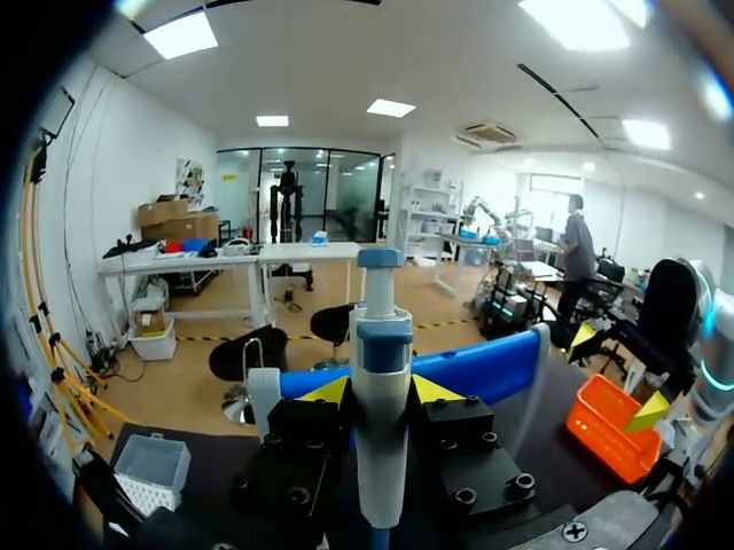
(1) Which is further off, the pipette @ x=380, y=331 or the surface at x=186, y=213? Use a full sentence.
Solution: For the pipette @ x=380, y=331 versus the surface at x=186, y=213, the deeper object is the surface at x=186, y=213.
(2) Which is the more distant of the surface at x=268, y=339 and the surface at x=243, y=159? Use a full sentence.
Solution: Out of the surface at x=268, y=339 and the surface at x=243, y=159, the one further from the camera is the surface at x=243, y=159.
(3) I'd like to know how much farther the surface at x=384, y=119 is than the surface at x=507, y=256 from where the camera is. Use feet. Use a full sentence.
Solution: The extra depth of the surface at x=384, y=119 over the surface at x=507, y=256 is 3.3 ft.
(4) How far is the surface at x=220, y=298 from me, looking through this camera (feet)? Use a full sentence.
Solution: The z-distance from the camera to the surface at x=220, y=298 is 7.8 ft.
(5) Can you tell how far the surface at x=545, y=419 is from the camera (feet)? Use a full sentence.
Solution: The camera sees the surface at x=545, y=419 at a depth of 1.3 ft.
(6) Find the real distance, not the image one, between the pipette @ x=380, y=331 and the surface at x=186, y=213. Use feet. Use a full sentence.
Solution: The direct distance between the pipette @ x=380, y=331 and the surface at x=186, y=213 works out to 13.0 ft.
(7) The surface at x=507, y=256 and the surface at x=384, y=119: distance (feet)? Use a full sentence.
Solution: The actual distance between the surface at x=507, y=256 and the surface at x=384, y=119 is close to 10.0 ft.
